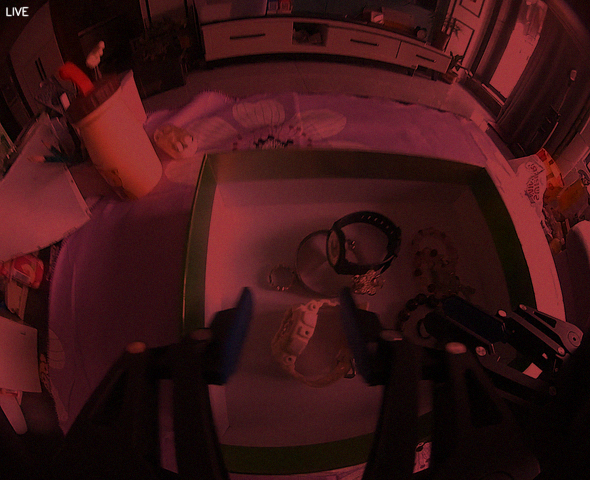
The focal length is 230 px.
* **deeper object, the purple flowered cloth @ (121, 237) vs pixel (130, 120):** The purple flowered cloth @ (121, 237).
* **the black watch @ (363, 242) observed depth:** 20.4 cm.
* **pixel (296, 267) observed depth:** 18.3 cm.
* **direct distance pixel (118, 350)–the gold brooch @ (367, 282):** 23.3 cm.
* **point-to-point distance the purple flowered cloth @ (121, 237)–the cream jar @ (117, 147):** 9.4 cm.
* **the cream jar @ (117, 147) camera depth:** 15.7 cm.
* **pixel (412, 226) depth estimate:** 21.4 cm.
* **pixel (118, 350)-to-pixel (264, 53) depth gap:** 108.0 cm.
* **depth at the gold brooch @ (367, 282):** 17.1 cm.
